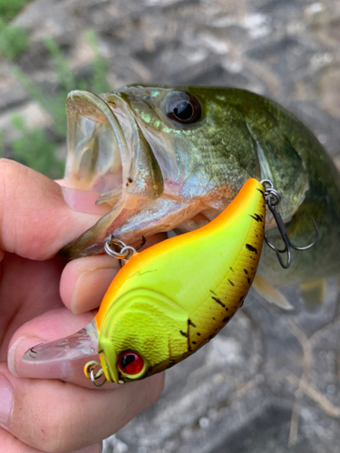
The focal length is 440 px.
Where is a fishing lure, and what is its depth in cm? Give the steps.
Pixel: (170, 295)
Edges: (26, 361), (276, 200)
Apparent size = sqrt((276 - 26)^2 + (361 - 200)^2) = 297 px
Real size: about 7.5 cm
Depth = focal length * real size / apparent size = 440 * 7.5 / 297 = 11.1 cm
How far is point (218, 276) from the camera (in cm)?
11.2
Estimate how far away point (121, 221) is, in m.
0.124
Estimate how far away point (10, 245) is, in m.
0.145
